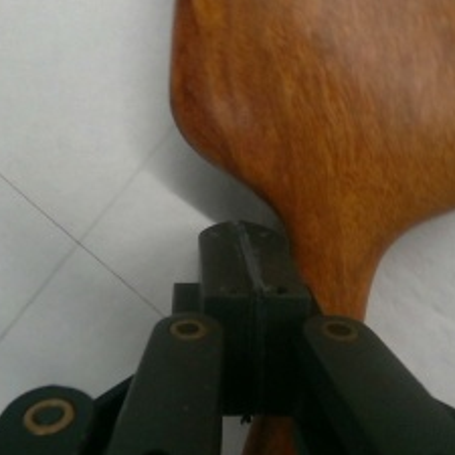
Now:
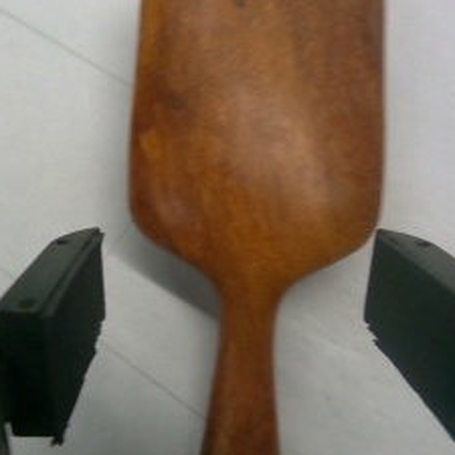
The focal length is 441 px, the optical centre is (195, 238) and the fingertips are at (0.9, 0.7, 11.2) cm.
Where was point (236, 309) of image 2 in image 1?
[317, 261]
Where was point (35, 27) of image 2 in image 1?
out of view
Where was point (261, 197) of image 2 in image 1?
[377, 92]
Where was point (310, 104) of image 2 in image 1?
out of view
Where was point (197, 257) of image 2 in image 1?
[265, 181]
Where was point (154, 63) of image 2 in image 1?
out of view
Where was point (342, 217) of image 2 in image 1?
out of view
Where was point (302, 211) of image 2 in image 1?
[441, 118]
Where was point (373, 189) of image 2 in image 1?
out of view
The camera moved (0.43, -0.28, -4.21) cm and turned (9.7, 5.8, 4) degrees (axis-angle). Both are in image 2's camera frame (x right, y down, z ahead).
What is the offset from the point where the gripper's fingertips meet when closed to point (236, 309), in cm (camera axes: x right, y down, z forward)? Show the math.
Match in image 1: (317, 261)
Lens distortion: small
With the camera's turn undone = (317, 261) rotated by (-9.7, -5.8, -4) degrees = (276, 329)
Disparity in x = 276 - 236 = 40 px
Pixels from centre = 276 - 195 = 81 px
Depth = (focal length * move right - pixels from centre * move ahead) / disparity = (441 * 0.43 - 81 * (-4.21)) / 40 = (189.63 - (-341.01)) / 40 = 530.64 / 40 = 13.3 cm
Right of the camera = (x - centre x) * depth / focal length = (236 - 195) * 13.3 / 441 = 1.2 cm
Down from the camera = (y - centre y) * depth / focal length = (309 - 238) * 13.3 / 441 = 2.1 cm
Offset = (right, down, depth) - fingertips = (1.2, 2.1, 13.3) - (0.9, 0.7, 11.2) = (0.3, 1.4, 2.1) cm
Is that point where the fingertips would close? no
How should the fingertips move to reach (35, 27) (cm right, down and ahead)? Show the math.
Match in image 1: out of view, so can't triangulate
Depth: about 19.9 cm
Right of the camera = (x - centre x) * depth / focal length = (35 - 195) * 19.9 / 441 = -7.2 cm
Down from the camera = (y - centre y) * depth / focal length = (27 - 238) * 19.9 / 441 = -9.5 cm
Offset = (right, down, depth) - fingertips = (-7.2, -9.5, 19.9) - (0.9, 0.7, 11.2) = (-8.1, -10.2, 8.7) cm
Is that point where the fingertips would close? no
